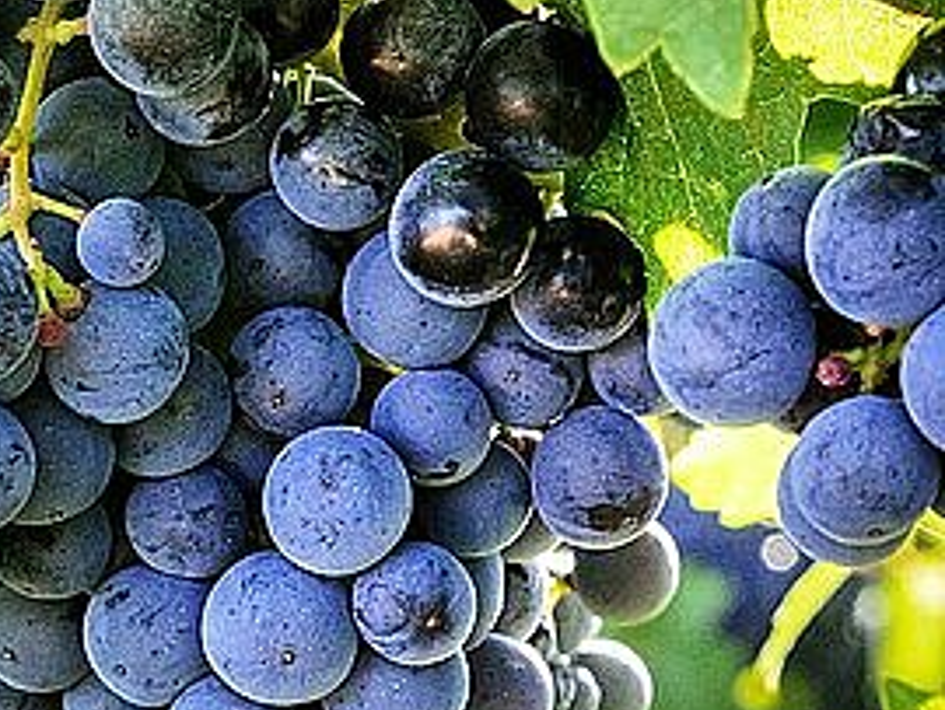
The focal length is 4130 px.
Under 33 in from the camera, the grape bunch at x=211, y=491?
yep
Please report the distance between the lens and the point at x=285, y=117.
about 17.6 in
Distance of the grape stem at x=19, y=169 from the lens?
about 17.0 in
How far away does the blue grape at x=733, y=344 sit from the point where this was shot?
about 16.2 in
